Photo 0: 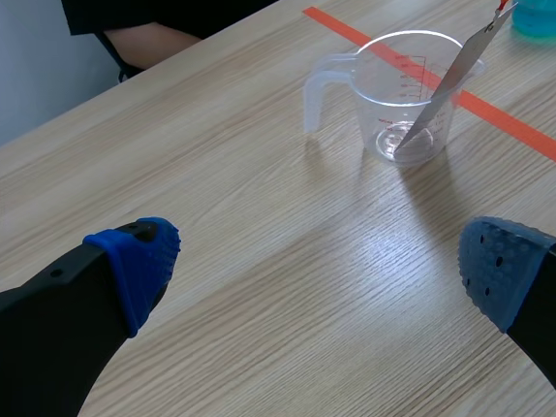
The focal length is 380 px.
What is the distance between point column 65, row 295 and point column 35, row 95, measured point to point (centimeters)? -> 80.2
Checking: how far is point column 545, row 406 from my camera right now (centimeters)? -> 21.8
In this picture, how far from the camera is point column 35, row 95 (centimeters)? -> 72.4
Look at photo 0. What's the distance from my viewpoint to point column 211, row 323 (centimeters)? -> 30.2
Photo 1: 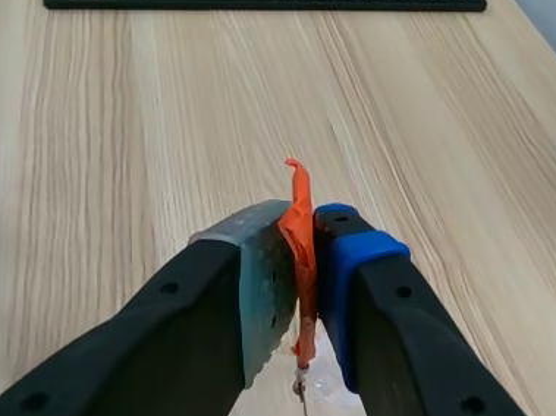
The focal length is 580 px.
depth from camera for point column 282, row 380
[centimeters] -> 32.0
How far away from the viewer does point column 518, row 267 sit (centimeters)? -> 37.8
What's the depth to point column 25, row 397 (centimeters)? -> 6.8
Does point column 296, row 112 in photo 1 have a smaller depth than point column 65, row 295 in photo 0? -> No
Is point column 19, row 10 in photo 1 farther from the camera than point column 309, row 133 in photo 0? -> Yes
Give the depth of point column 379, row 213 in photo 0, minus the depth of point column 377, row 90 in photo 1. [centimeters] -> -15.8
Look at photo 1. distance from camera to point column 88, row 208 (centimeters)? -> 38.7
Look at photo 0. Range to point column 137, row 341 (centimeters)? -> 30.7
